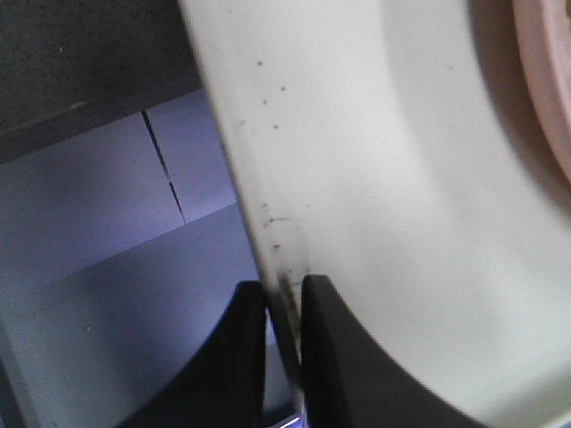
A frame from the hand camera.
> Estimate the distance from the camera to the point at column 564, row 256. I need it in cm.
15.8 cm
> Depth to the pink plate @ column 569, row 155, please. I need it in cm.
14.5 cm
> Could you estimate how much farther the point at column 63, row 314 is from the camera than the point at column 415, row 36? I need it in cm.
86.3 cm
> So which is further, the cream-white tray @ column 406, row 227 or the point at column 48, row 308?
the point at column 48, row 308
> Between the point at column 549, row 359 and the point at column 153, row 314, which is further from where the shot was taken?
the point at column 153, row 314
